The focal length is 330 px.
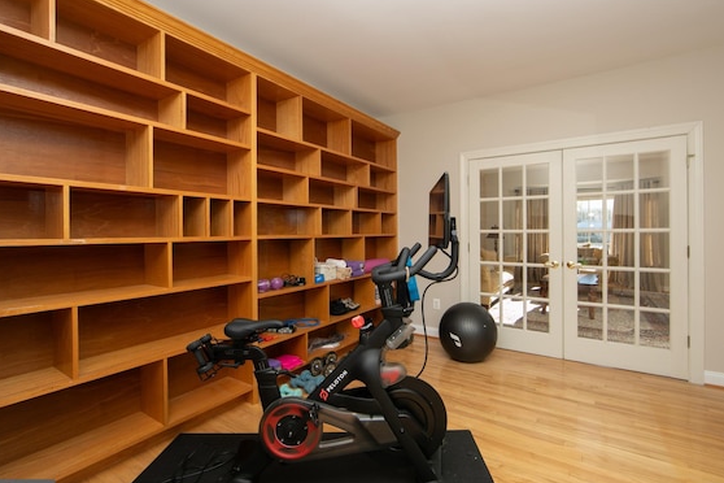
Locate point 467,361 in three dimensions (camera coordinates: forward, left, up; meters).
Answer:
(2.96, -0.97, -1.08)

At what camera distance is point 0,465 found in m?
1.65

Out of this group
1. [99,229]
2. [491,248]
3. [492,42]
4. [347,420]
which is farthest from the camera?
[491,248]

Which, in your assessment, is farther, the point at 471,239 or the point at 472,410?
the point at 471,239

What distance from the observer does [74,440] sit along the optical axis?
1.82 m

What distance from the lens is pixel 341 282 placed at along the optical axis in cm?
327

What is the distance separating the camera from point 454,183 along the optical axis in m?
3.53

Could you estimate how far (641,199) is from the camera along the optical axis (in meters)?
2.63

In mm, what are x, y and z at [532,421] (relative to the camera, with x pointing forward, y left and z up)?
(2046, -1079, -1126)

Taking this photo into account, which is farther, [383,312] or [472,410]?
[472,410]

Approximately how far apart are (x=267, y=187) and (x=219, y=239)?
806 mm

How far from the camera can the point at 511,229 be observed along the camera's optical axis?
3.22 meters

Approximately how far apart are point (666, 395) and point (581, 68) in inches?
104

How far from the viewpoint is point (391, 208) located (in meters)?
3.91

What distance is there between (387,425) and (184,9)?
265 centimetres

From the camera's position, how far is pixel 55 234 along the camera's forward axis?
64.4 inches

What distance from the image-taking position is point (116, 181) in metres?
1.94

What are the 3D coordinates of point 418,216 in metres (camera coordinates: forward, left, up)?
(3.80, -0.67, 0.30)

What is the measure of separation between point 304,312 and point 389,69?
2.28 m

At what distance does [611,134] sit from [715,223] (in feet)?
3.32

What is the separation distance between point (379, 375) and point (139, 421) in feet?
4.77

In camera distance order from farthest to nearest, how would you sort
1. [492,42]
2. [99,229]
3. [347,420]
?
[492,42], [99,229], [347,420]

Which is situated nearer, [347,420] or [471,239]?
[347,420]
